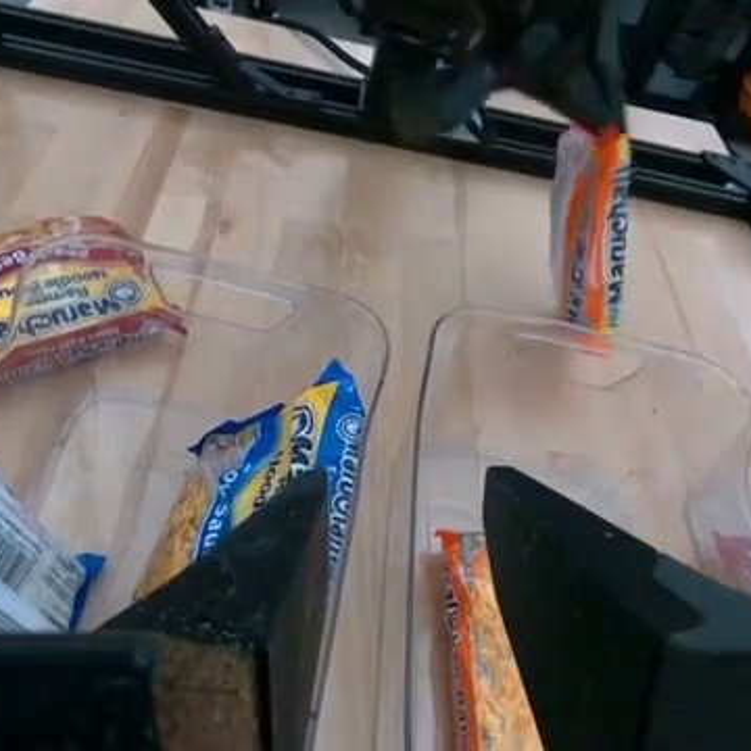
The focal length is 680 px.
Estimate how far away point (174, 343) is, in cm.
41.6
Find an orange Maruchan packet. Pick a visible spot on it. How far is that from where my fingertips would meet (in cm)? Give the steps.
Where the fingertips would meet: pixel (403, 494), depth ≈ 10.9 cm
Orange Maruchan packet: pixel (593, 159), depth ≈ 37.8 cm
Ahead = object depth − fingertip depth = 37.8 − 10.9 = 26.9 cm
Right of the fingertips ≈ 13.3 cm
Down from the fingertips ≈ -14.2 cm
Straight-line distance = √(ahead² + right² + down²) = √(26.9² + 13.3² + (-14.2)²) = 33.2 cm
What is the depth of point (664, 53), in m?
2.475
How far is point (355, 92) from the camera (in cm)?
61.2
